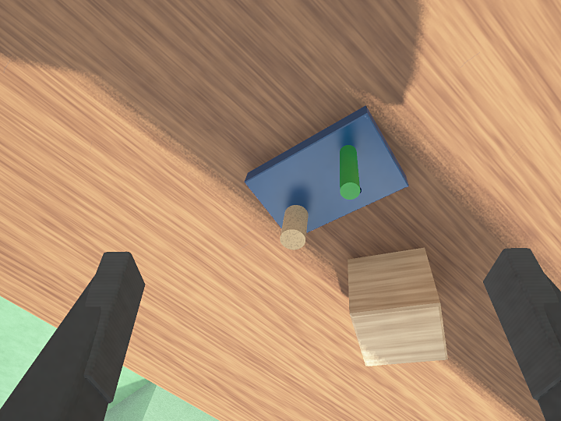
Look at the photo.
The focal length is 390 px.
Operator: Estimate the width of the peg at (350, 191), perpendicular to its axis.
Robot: 0.008 metres
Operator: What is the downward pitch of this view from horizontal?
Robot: 55 degrees
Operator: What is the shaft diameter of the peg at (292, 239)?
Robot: 0.013 metres
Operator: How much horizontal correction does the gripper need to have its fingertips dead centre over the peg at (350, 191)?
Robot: 0.012 metres
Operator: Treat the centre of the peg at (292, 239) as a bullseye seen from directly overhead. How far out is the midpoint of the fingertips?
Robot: 0.039 metres
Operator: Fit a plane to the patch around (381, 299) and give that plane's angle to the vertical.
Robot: 0 degrees
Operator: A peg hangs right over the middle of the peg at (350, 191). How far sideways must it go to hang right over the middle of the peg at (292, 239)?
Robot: 0.044 metres
